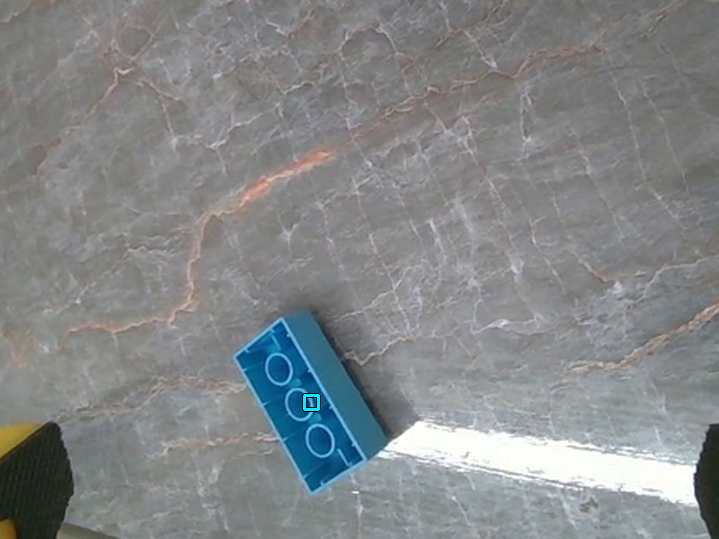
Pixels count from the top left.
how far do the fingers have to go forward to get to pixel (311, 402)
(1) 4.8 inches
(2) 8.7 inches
(1) 4.8 inches
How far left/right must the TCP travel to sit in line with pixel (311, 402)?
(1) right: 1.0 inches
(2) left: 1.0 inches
(2) left: 1.0 inches
